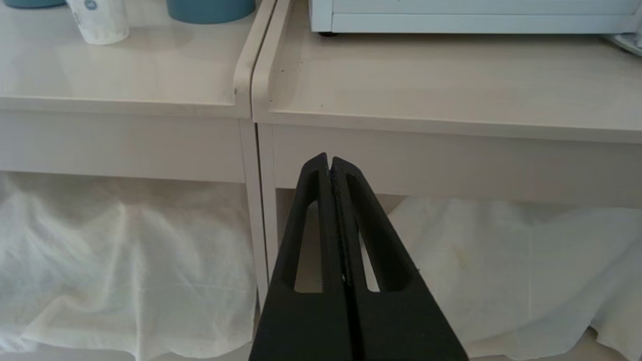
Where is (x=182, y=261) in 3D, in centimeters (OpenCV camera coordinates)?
(-23.6, 13.8, 67.8)

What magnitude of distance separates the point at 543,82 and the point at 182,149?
14.56 inches

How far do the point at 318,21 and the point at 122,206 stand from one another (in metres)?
0.428

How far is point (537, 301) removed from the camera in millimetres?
673

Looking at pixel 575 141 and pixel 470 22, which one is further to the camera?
pixel 470 22

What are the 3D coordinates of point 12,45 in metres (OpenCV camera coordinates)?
(-0.356, -0.156, 0.449)

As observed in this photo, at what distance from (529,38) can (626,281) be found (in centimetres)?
42.8

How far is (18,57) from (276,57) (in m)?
0.291

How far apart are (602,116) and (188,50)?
1.360ft

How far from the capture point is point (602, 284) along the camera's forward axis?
26.05 inches

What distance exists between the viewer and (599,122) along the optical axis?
1.238 ft

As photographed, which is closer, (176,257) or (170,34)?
(170,34)

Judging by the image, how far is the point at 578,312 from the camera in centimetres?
68.8

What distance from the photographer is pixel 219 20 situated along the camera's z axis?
50.6cm

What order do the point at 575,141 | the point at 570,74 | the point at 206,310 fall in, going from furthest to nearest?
1. the point at 206,310
2. the point at 570,74
3. the point at 575,141

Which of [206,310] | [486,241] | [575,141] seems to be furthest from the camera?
[206,310]

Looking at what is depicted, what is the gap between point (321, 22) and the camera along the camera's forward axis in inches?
17.83

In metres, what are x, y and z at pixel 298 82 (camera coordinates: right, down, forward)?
(-0.024, -0.098, 0.407)

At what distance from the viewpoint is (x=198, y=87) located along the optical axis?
0.389 meters

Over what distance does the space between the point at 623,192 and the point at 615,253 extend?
0.792 feet

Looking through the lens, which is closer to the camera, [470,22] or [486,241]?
[470,22]

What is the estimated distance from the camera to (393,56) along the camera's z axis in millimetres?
452

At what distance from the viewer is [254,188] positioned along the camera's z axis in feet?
1.478
